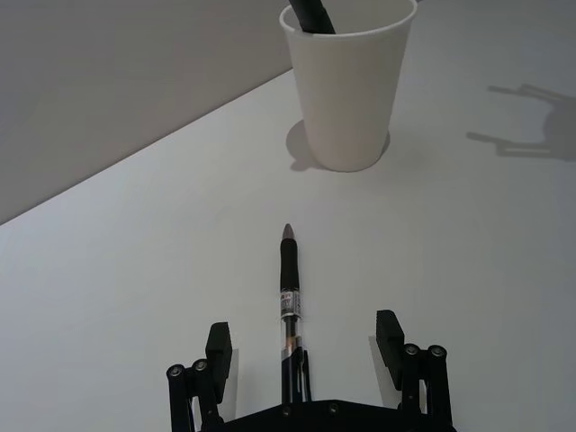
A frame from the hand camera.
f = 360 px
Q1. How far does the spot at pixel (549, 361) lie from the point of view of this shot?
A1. 7.4 inches

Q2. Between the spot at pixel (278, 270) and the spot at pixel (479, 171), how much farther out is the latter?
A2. 1.8 inches

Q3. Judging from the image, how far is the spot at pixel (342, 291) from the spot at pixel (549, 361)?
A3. 4.6 inches

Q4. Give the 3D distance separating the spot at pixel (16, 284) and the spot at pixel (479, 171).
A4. 14.0 inches

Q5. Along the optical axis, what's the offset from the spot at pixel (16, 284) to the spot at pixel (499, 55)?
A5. 6.8 inches

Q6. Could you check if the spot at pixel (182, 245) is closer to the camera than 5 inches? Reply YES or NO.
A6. NO

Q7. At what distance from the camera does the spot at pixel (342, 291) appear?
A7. 8.9 inches

